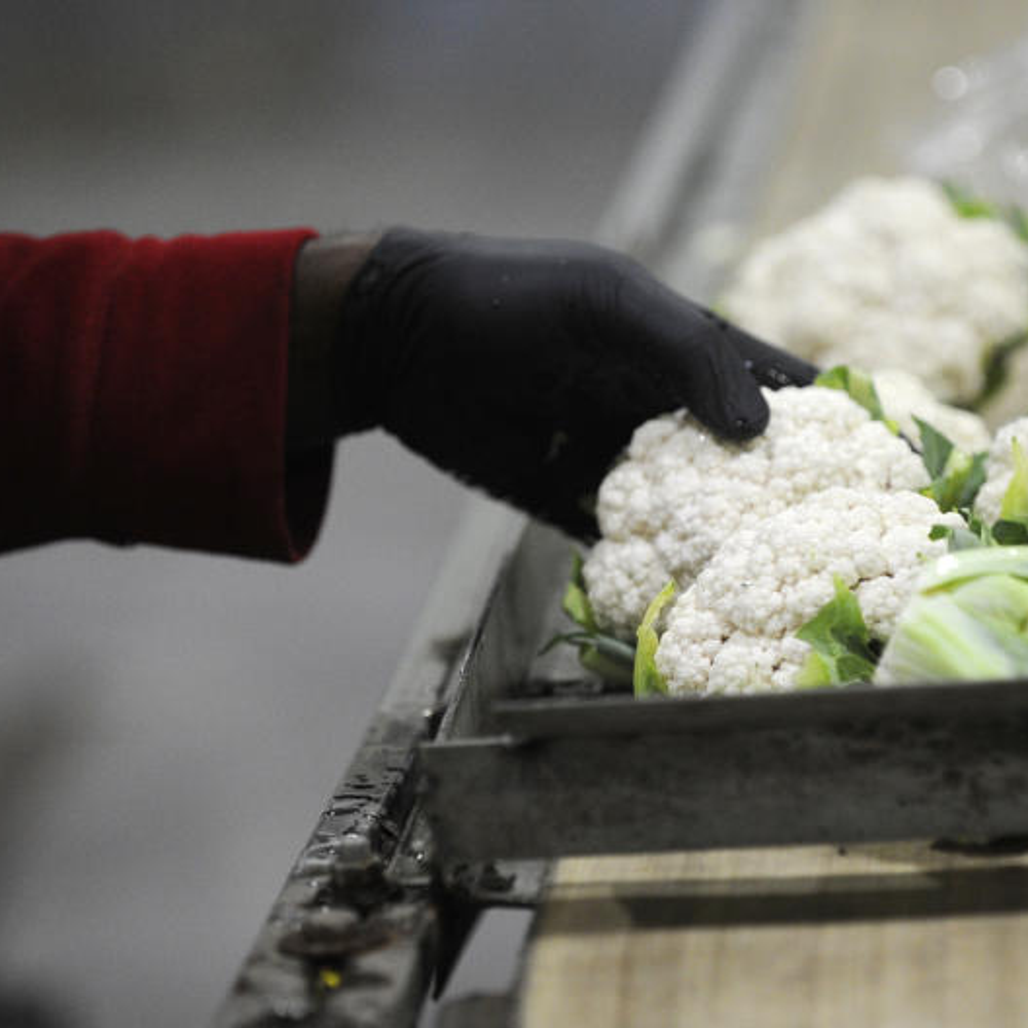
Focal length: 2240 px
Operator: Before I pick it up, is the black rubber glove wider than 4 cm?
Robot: Yes
